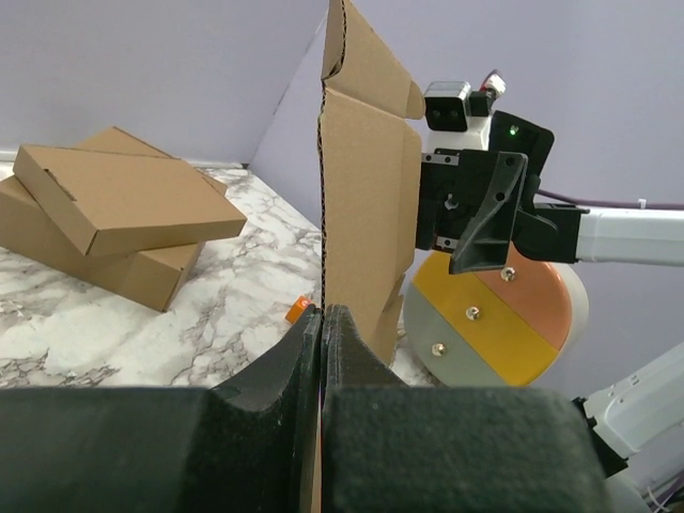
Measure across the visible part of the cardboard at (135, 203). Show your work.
True size ~ 20.9 cm
Edge pixels: (36, 199), (237, 209)
Apparent size = sqrt((237 - 36)**2 + (209 - 199)**2) = 201 px
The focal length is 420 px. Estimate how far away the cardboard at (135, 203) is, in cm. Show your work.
Depth = focal length * true size / apparent size = 420 * 20.9 / 201 = 43.7 cm
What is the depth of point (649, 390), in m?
0.45
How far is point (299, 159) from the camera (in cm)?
93.9
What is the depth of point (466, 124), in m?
0.39
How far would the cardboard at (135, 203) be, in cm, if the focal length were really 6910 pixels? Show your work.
Depth = focal length * true size / apparent size = 6910 * 20.9 / 201 = 718.5 cm
